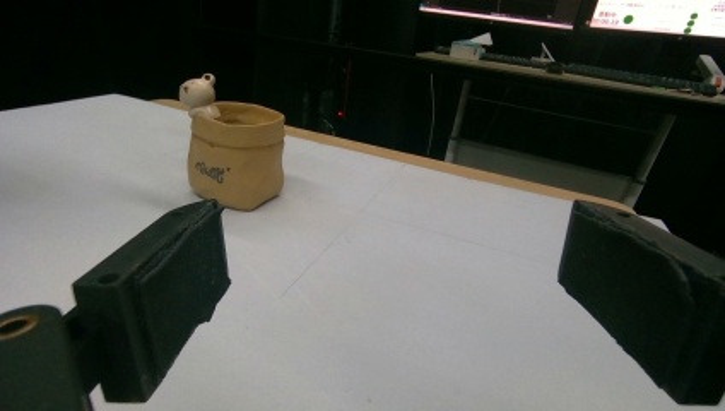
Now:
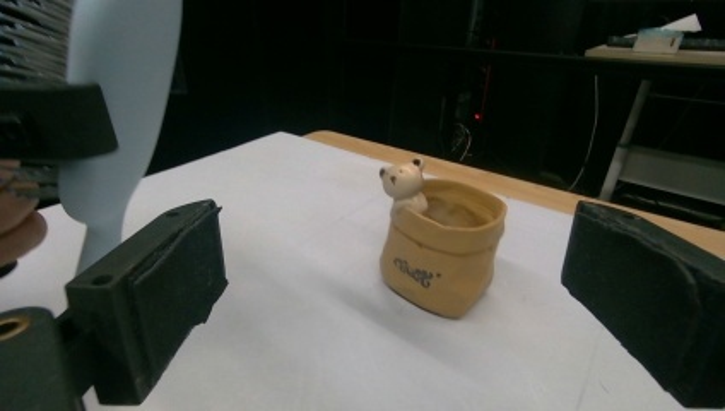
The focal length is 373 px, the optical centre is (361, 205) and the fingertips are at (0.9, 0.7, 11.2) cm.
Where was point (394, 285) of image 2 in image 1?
[198, 190]
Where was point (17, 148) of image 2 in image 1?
out of view
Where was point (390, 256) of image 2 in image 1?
[193, 162]
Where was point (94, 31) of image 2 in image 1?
out of view
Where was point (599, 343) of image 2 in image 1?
[356, 219]
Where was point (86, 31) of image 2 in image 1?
out of view
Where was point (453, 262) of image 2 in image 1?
[239, 156]
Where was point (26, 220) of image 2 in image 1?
out of view
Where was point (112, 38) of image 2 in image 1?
out of view
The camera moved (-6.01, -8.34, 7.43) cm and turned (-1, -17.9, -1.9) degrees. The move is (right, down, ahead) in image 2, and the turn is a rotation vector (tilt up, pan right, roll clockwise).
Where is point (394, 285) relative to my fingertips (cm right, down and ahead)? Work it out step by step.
Match in image 1: (198, 190)
Lens distortion: small
Without the rotation = (198, 190) rotated by (1, 17.9, 1.9) degrees = (324, 182)
Parallax in y = 182 - 285 = -103 px
Pixels from centre = 182 - 205 = -23 px
Depth = (focal length · move down - pixels from centre · move ahead) / parallax = (373 · (-8.34) - (-23) · 7.43) / (-103) = (-3110.82 - (-170.89)) / (-103) = -2939.93 / (-103) = 28.5 cm
Right of the camera = (x - centre x) · depth / focal length = (394 - 361) · 28.5 / 373 = 2.5 cm
Down from the camera = (y - centre y) · depth / focal length = (285 - 205) · 28.5 / 373 = 6.1 cm
Offset = (right, down, depth) - fingertips = (2.5, 6.1, 28.5) - (0.9, 0.7, 11.2) = (1.6, 5.4, 17.3) cm
Between the fingers? no
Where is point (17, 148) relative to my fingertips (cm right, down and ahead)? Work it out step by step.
Match in image 1: out of view, so can't triangulate
Depth by eye ≈ 11.3 cm
Right of the camera = (x - centre x) · depth / focal length = (17 - 361) · 11.3 / 373 = -10.4 cm
Down from the camera = (y - centre y) · depth / focal length = (148 - 205) · 11.3 / 373 = -1.7 cm
Offset = (right, down, depth) - fingertips = (-10.4, -1.7, 11.3) - (0.9, 0.7, 11.2) = (-11.3, -2.4, 0.1) cm
Between the fingers? no
